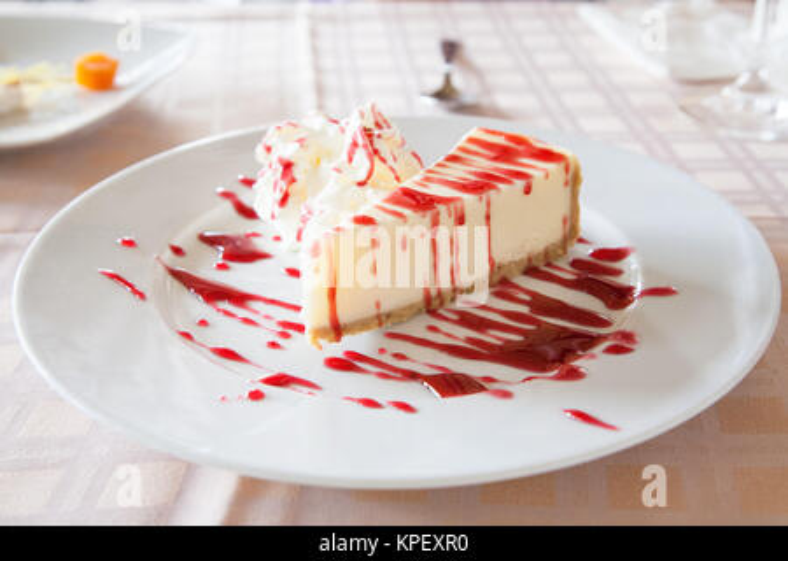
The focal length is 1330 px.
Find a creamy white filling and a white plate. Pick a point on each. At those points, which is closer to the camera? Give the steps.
Creamy white filling: pixel (498, 211), depth ≈ 49.9 cm
White plate: pixel (345, 433), depth ≈ 39.9 cm
Depths: 39.9 < 49.9
Closer: white plate
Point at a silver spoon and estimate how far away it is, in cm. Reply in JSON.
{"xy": [447, 86], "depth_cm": 64.6}
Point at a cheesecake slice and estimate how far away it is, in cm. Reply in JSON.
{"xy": [442, 234], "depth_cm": 48.5}
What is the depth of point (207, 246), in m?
0.51
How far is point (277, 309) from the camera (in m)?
0.47
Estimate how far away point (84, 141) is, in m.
0.60
